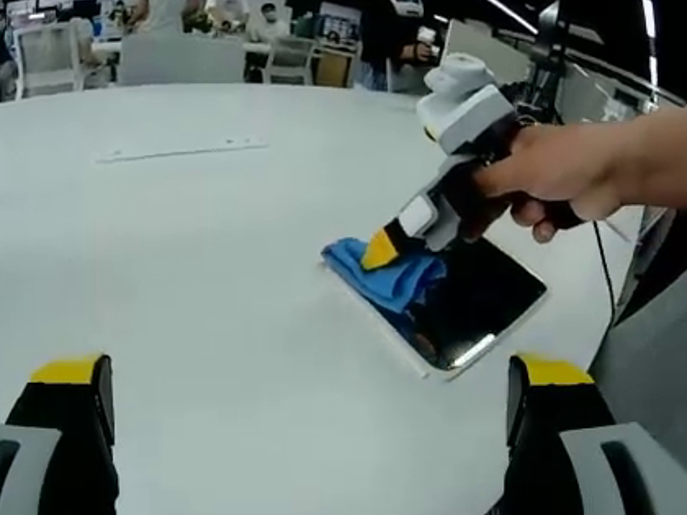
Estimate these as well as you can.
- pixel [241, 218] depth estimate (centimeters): 40.7
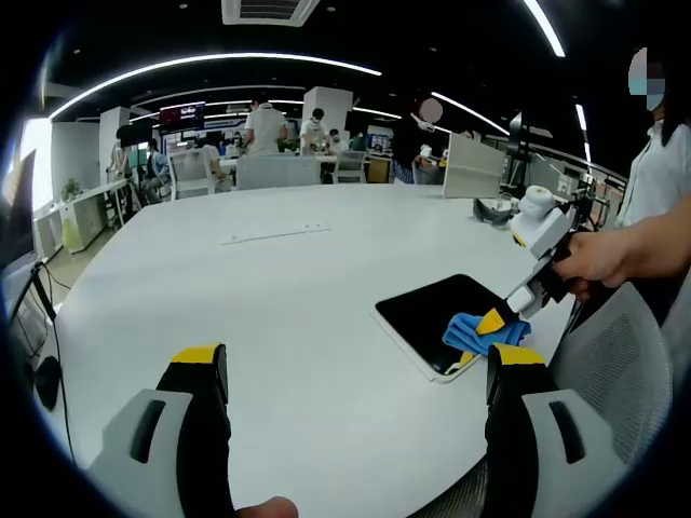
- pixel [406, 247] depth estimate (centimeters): 58.1
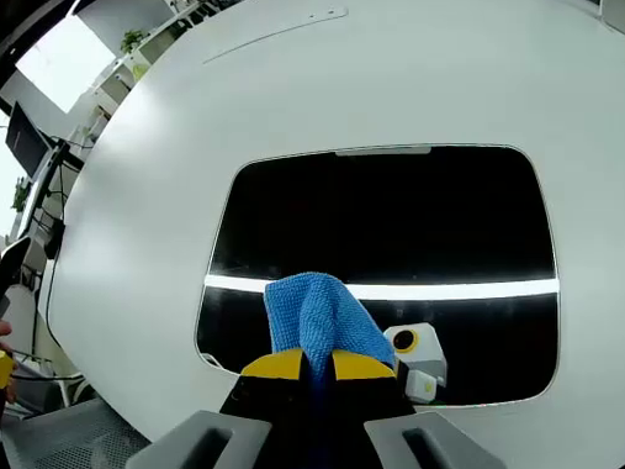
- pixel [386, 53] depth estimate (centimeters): 22.2
